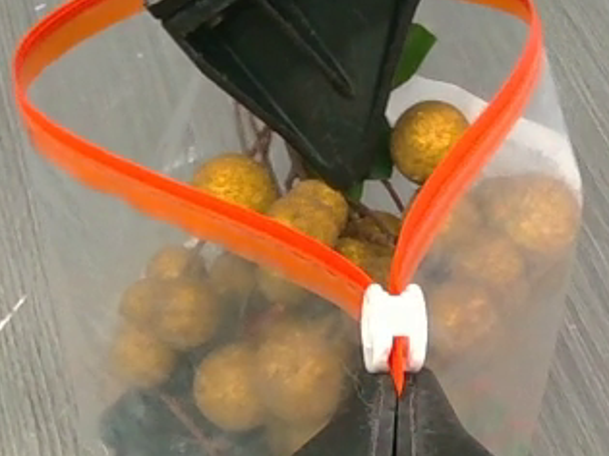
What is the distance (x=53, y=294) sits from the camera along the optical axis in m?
0.402

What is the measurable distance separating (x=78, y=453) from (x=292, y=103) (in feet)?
0.748

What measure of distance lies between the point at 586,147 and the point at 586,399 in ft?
0.571

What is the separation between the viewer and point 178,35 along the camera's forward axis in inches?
7.28

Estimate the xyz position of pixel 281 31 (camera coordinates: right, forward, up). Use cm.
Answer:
(-0.5, 19.6, 4.8)

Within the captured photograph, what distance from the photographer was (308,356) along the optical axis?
0.210m

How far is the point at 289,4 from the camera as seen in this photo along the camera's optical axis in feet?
0.627

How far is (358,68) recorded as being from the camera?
20.6 cm

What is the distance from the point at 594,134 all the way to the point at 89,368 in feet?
1.115

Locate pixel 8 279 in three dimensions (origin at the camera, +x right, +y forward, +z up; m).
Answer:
(-0.148, 0.406, -0.027)

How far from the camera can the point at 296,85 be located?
0.681 ft

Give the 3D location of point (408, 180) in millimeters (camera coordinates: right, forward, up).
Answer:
(35, 253, 16)

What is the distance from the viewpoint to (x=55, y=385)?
378 millimetres

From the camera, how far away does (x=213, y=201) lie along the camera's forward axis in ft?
0.531

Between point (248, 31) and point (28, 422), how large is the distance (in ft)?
0.819

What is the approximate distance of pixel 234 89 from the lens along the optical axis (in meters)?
0.206
